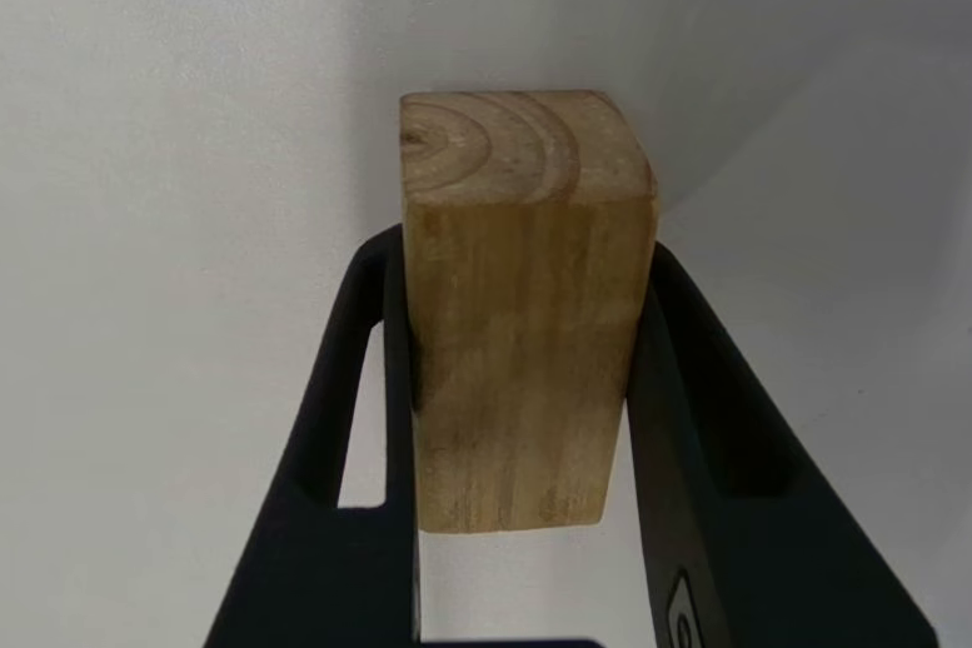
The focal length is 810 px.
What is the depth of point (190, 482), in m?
0.175
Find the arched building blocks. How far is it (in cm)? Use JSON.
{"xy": [523, 315], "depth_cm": 9.6}
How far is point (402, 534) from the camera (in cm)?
7.2
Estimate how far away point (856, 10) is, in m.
0.103
